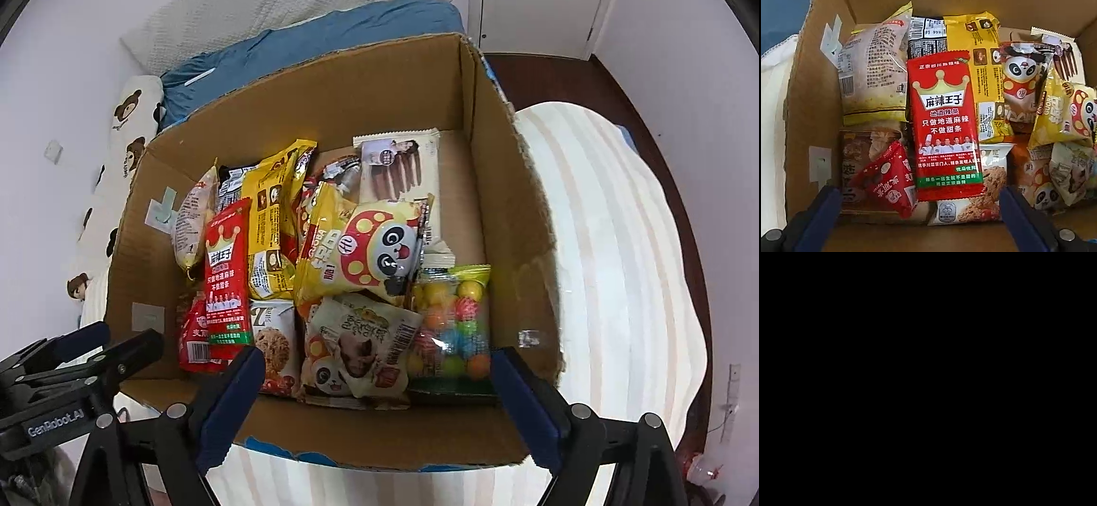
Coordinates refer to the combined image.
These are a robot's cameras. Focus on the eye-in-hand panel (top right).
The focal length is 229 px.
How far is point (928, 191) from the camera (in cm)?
19.1
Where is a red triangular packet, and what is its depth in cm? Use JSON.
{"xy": [885, 182], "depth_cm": 18.5}
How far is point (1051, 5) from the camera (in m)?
0.201
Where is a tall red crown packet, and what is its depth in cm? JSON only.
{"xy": [945, 128], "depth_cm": 19.2}
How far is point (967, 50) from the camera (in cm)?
20.2
